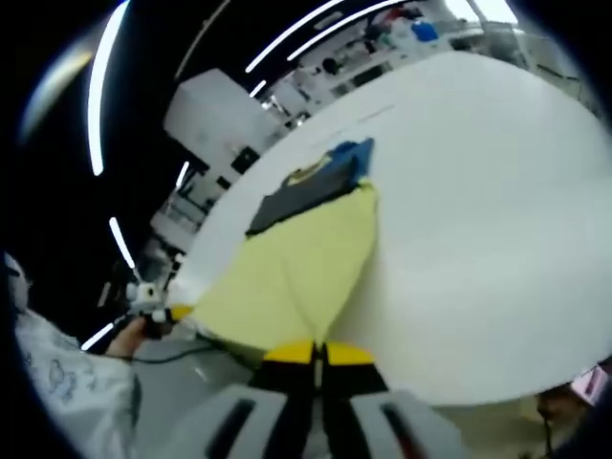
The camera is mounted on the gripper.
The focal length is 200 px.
how far away is the spot at pixel (470, 151) from the camera in this shot
Answer in millimeters. A rough figure will do. Write numbers in words.
One hundred seventy-one millimetres
How far is the spot at pixel (249, 251) from me, looking through this camera? Answer in millimeters. A rough figure will do. Write numbers in words.
Three hundred eighty-six millimetres
Need depth of the spot at pixel (205, 128) from the camera. Answer in millimeters. A rough figure will do. Write numbers in words.
Two thousand three hundred thirty-five millimetres
Which object lies further away from the lens, the spot at pixel (263, 243) or the spot at pixel (248, 104)?
The spot at pixel (248, 104)
From the camera's point of view, is the spot at pixel (377, 382) more than 120 millimetres away?
No
Tell me the distance between the spot at pixel (248, 104) and the spot at pixel (249, 251). Answer in millimeters. A rough figure will do. Write numbers in words.
Three thousand three hundred fifty-three millimetres
What's the length of the vector from the spot at pixel (240, 131) to the spot at pixel (470, 151)? Answer in millimeters. A rough figure will do. Write numbers in words.
Three thousand one millimetres
